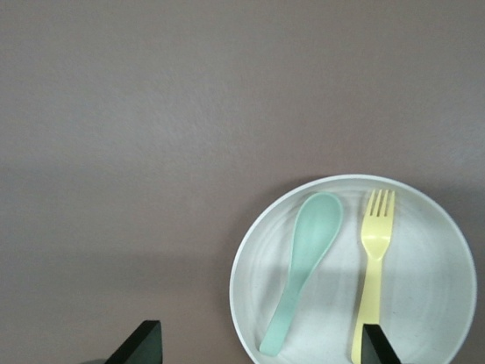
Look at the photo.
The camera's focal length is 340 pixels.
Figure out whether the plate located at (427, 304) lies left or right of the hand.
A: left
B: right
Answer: B
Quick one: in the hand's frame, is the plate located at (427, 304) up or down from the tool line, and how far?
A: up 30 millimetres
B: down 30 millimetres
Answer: B
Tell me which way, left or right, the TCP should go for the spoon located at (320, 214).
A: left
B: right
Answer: B
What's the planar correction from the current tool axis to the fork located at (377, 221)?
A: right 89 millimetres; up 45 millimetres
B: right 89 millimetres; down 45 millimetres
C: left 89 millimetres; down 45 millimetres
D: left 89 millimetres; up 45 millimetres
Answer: A
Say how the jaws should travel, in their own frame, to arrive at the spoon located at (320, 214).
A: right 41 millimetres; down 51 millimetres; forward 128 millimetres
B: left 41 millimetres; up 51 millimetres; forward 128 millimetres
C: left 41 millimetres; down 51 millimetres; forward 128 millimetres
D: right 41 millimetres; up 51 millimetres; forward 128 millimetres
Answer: D
